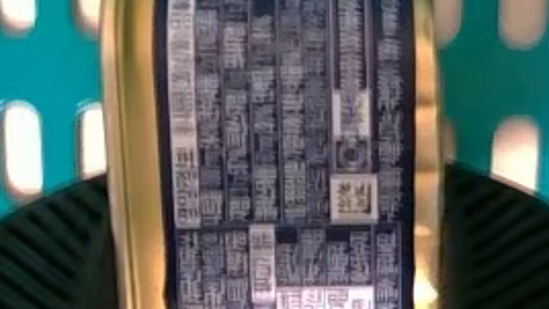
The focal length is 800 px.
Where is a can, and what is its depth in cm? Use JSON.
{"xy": [273, 93], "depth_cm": 11.9}
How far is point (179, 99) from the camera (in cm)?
11.9
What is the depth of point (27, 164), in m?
0.177
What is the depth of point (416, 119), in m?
0.119
